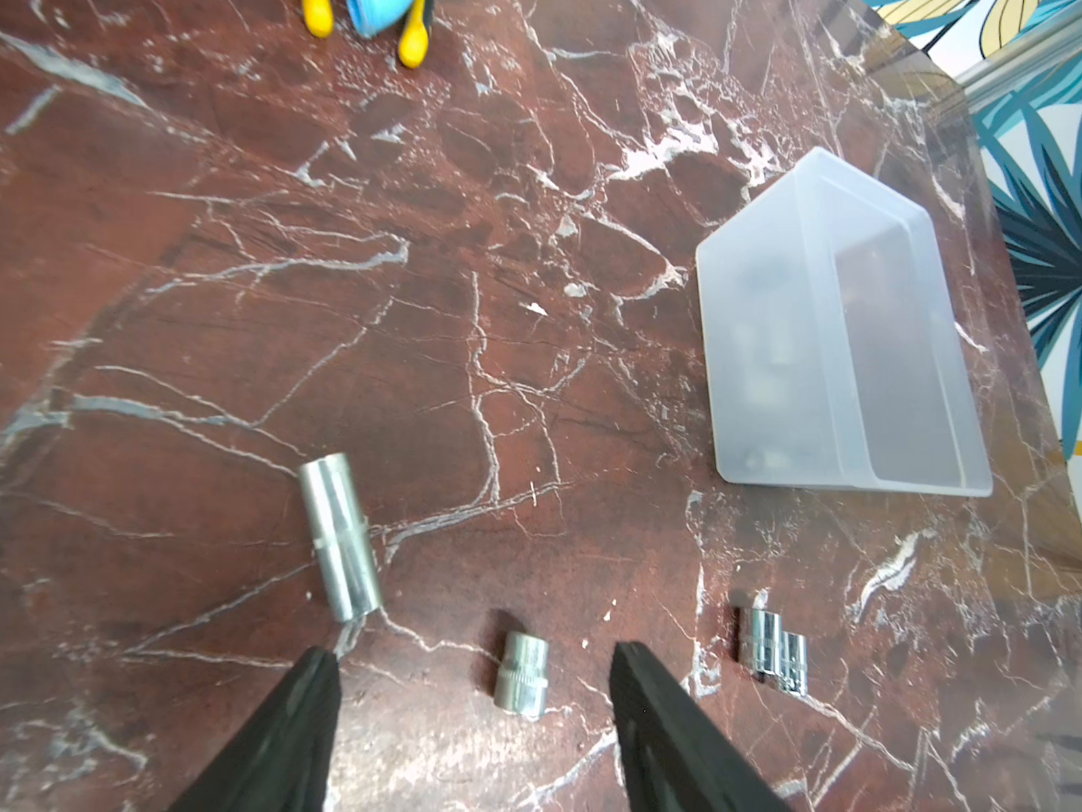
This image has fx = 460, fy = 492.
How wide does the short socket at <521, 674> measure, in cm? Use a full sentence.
A gripper closing on the short socket at <521, 674> needs an opening of about 1.8 cm.
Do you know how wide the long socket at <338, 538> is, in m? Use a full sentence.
From the image, the width of the long socket at <338, 538> is estimated at 0.017 m.
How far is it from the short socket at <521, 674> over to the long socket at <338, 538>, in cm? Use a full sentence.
The real-world distance between the short socket at <521, 674> and the long socket at <338, 538> is approximately 7.9 cm.
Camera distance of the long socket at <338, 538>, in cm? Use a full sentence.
From the lens, the long socket at <338, 538> is about 14.2 cm away.
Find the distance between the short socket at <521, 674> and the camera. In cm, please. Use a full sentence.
The camera sees the short socket at <521, 674> at a depth of 15.9 cm.
